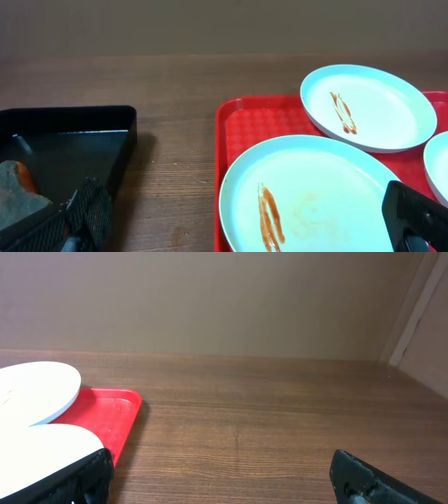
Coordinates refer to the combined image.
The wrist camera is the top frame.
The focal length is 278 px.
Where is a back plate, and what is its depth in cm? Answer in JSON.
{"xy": [370, 107], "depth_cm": 40.9}
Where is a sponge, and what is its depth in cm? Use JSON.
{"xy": [4, 193], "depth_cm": 24.9}
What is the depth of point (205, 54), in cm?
59.9
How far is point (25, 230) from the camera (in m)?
0.062
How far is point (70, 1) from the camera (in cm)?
52.0
